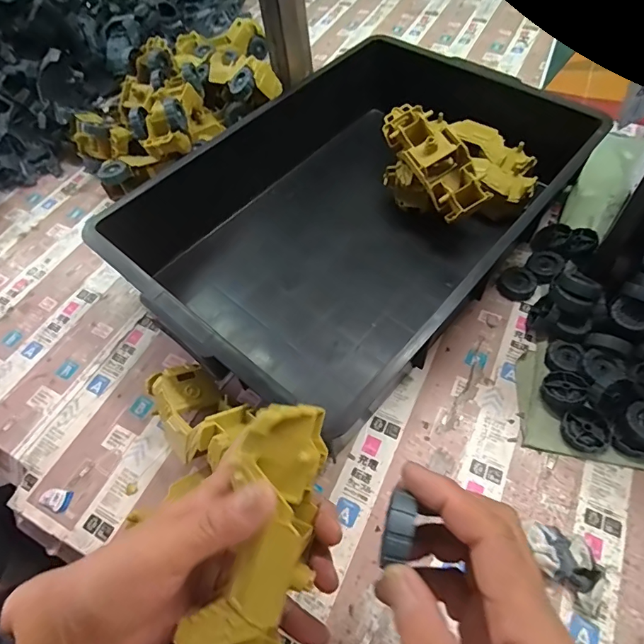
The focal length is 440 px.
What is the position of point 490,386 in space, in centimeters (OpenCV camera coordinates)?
(16.6, 6.4, 43.1)

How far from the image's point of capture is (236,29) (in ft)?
2.617

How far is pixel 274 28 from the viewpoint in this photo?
580 millimetres

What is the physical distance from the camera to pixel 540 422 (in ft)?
1.330

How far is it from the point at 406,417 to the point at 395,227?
25.4 cm

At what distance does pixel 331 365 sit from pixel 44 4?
2.515 ft

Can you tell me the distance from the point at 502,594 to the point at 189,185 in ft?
1.719

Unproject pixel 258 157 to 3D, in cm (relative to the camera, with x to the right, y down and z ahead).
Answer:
(-8.3, -21.7, 57.7)

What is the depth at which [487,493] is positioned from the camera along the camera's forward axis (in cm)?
37.9

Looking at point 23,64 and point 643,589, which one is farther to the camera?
point 23,64

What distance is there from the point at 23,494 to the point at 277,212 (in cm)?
41.0

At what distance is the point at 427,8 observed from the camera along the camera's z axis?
2.866ft

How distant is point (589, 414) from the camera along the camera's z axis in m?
0.399

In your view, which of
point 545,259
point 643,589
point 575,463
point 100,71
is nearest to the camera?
point 643,589

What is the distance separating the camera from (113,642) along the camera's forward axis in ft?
0.742

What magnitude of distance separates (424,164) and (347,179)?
13.9cm

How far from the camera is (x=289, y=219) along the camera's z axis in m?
0.566

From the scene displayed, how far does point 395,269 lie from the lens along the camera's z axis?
0.518m

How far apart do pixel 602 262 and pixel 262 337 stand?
35.1cm

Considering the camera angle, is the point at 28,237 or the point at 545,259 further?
the point at 28,237

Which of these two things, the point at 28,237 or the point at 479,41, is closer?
the point at 28,237

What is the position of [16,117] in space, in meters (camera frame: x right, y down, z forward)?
(-0.491, -0.329, 0.704)

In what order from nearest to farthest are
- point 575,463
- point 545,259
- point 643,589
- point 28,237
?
point 643,589, point 575,463, point 545,259, point 28,237
